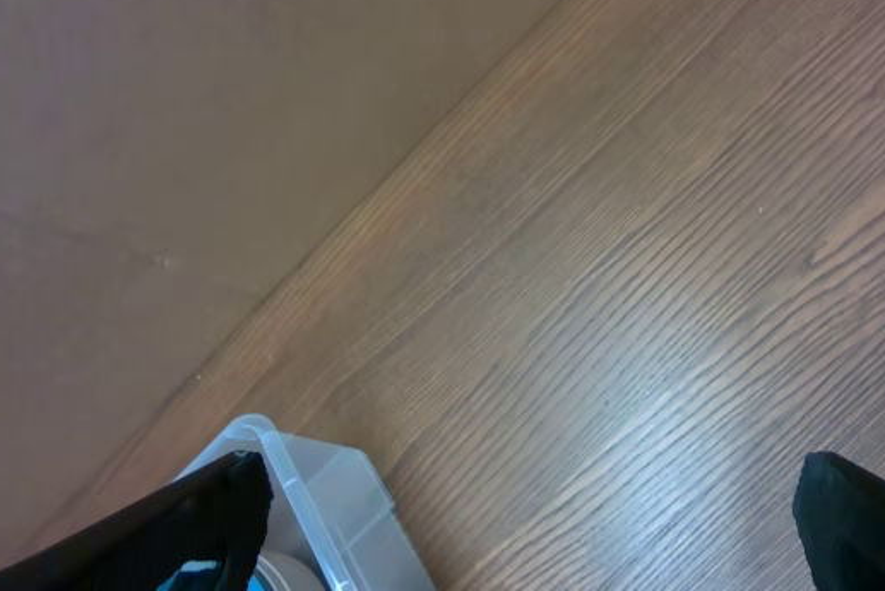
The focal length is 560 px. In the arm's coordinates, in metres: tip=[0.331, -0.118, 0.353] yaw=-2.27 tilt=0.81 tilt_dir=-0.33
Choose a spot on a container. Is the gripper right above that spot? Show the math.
Container: pixel (332, 528)
Spot straight below the gripper: (693, 465)
Offset right in the picture ≈ -0.236 m
Offset up in the picture ≈ -0.043 m
Picture right, in the arm's axes = (cos(yaw), sin(yaw)) = (cos(-2.27), sin(-2.27)) = (-0.644, -0.765)
Picture up, in the arm's axes = (-sin(yaw), cos(yaw)) = (0.765, -0.644)
Move = offset right × picture right + offset up × picture up = -0.236 × (-0.644, -0.765) + (-0.043) × (0.765, -0.644) = (0.119, 0.208) m
Target = tip + move = (0.331, -0.118) + (0.119, 0.208) = (0.450, 0.090) m
Length of the move = √(0.119² + 0.208²) = 0.240 m
Lined up (within 0.02 m)? 0.240 ≥ 0.02, so no
